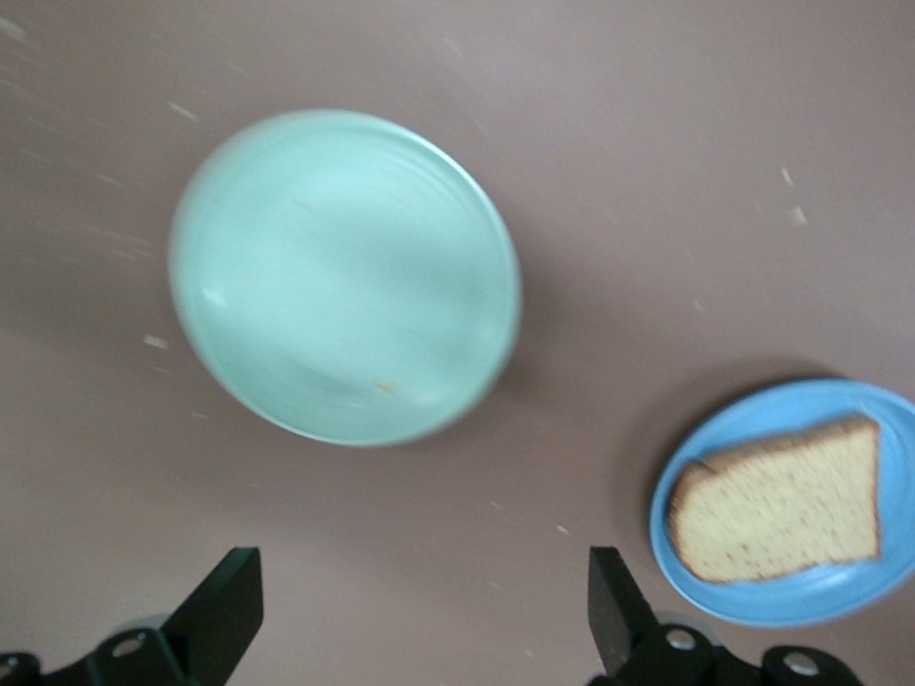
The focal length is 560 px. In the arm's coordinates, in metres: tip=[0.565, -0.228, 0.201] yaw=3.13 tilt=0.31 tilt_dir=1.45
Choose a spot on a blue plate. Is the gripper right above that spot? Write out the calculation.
Blue plate: at (827, 592)
Spot straight below the gripper: (455, 324)
Offset right in the image ~ 0.271 m
Offset up in the image ~ -0.208 m
Image right, in the arm's axes = (cos(yaw), sin(yaw)) = (cos(3.13), sin(3.13)) = (-1.000, 0.012)
Image up, in the arm's axes = (-sin(yaw), cos(yaw)) = (-0.012, -1.000)
Move = offset right * image right + offset up * image up = 0.271 * (-1.000, 0.012) + (-0.208) * (-0.012, -1.000) = (-0.269, 0.211) m
New position = tip + move = (0.565, -0.228) + (-0.269, 0.211) = (0.296, -0.017) m
Distance to move = sqrt((-0.269)**2 + 0.211**2) = 0.342 m
Lined up (within 0.02 m)? 0.342 >= 0.02, so no
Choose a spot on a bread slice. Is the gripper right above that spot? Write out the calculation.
Bread slice: at (769, 508)
Spot straight below the gripper: (455, 324)
Offset right in the image ~ 0.211 m
Offset up in the image ~ -0.127 m
Image right, in the arm's axes = (cos(yaw), sin(yaw)) = (cos(3.13), sin(3.13)) = (-1.000, 0.012)
Image up, in the arm's axes = (-sin(yaw), cos(yaw)) = (-0.012, -1.000)
Move = offset right * image right + offset up * image up = 0.211 * (-1.000, 0.012) + (-0.127) * (-0.012, -1.000) = (-0.209, 0.130) m
New position = tip + move = (0.565, -0.228) + (-0.209, 0.130) = (0.356, -0.098) m
Distance to move = sqrt((-0.209)**2 + 0.130**2) = 0.246 m
Lined up (within 0.02 m)? 0.246 >= 0.02, so no
